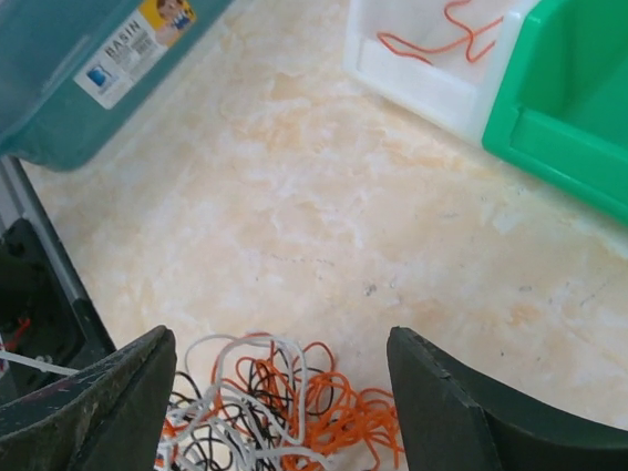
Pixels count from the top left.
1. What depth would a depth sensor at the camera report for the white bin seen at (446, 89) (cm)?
26.7
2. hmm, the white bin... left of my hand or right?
right
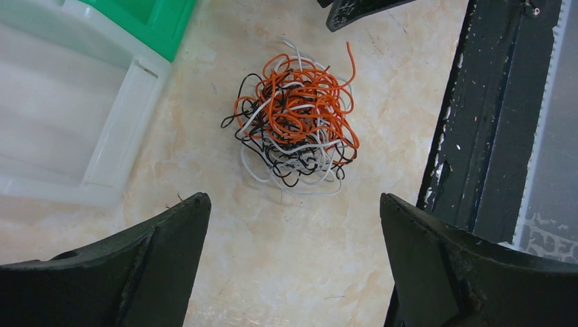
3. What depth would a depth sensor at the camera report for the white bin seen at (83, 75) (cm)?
24.3
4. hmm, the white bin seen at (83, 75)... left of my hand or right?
left
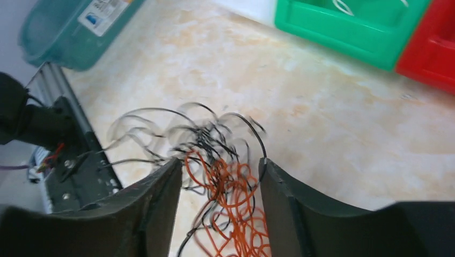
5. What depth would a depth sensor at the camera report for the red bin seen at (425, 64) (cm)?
15.4
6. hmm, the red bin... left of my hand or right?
right
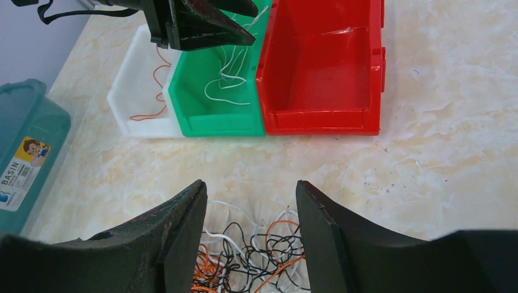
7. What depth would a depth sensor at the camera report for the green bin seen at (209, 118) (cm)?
32.9
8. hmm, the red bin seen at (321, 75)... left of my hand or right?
right
